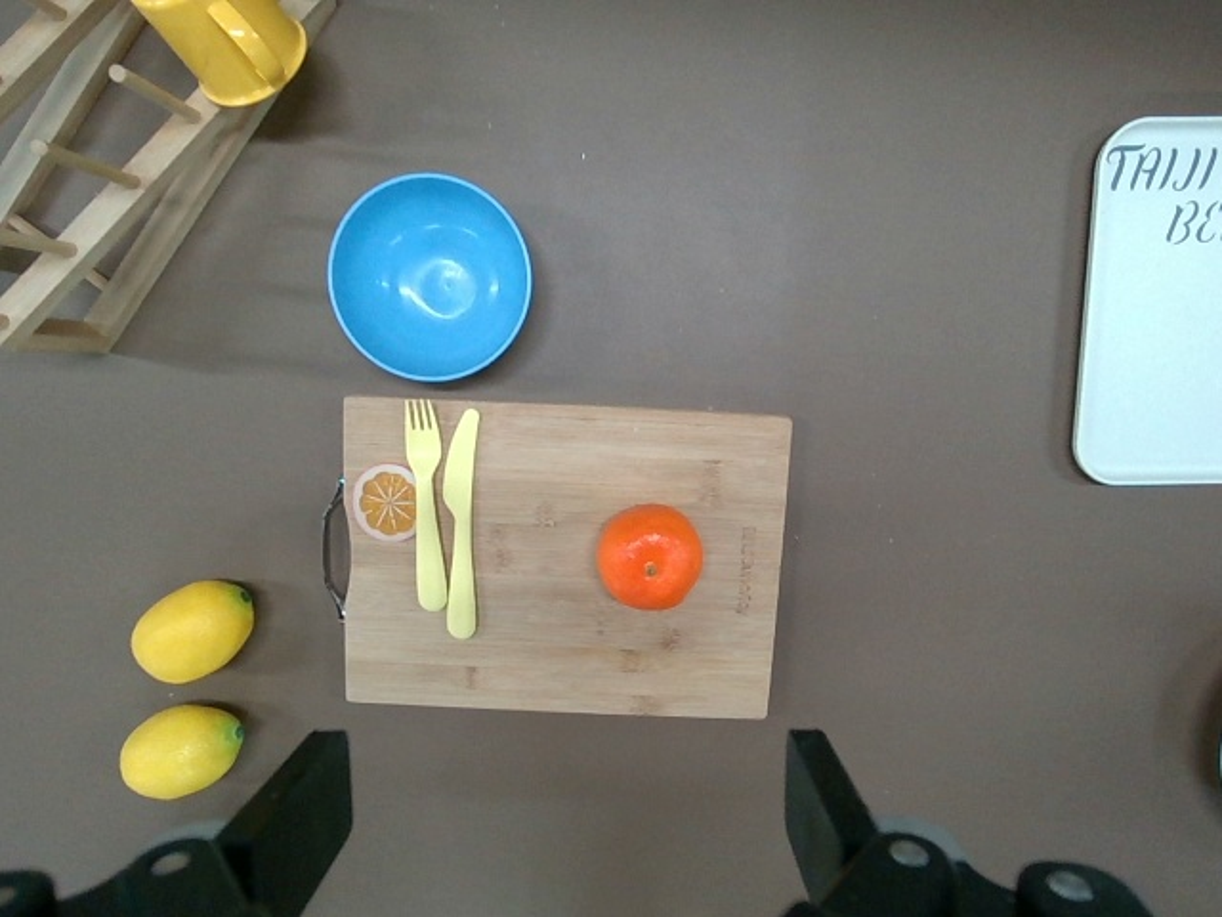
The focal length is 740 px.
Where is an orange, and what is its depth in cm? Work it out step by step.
Location: (652, 554)
Opposite edges: (596, 557), (703, 557)
Apparent size = 703 − 596 = 107 px
Real size ≈ 7.3 cm
Distance from the camera = focal length × real size ÷ apparent size = 740 × 7.3 ÷ 107 = 50.5 cm
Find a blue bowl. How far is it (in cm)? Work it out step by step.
Location: (428, 276)
Opposite edges: (429, 172), (429, 381)
Apparent size = 381 − 172 = 209 px
Real size ≈ 13.6 cm
Distance from the camera = focal length × real size ÷ apparent size = 740 × 13.6 ÷ 209 = 48.2 cm
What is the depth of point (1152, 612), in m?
0.581
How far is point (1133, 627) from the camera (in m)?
0.582
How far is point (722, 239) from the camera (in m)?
0.537
